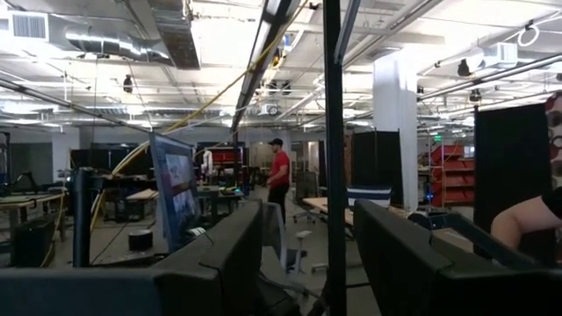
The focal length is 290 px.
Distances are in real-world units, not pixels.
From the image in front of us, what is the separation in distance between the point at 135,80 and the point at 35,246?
2.98 meters

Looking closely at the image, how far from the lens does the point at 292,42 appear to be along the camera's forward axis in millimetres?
3717

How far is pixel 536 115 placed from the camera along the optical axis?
188.3 cm

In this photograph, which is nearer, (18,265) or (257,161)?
(18,265)

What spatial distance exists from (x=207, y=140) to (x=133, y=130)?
1.42 m

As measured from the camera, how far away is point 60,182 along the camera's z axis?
4.79 meters

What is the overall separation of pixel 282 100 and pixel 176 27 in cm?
305.5

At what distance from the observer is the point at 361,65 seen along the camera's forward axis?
15.399 feet

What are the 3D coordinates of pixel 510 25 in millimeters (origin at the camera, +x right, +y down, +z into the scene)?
(2995, -1790, 3711)

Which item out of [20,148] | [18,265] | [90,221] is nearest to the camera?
[90,221]

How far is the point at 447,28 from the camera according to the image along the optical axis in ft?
12.42

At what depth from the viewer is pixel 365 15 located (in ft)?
10.88

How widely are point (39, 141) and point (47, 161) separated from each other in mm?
361

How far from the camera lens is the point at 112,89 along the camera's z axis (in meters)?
5.08

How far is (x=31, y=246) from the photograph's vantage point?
371.1 centimetres

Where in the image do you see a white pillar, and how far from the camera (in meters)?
[398,96], 4.103 meters

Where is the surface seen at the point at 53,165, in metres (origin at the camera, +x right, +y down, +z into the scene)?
(-3.902, 0.080, 4.765)

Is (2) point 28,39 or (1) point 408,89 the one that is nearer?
(2) point 28,39
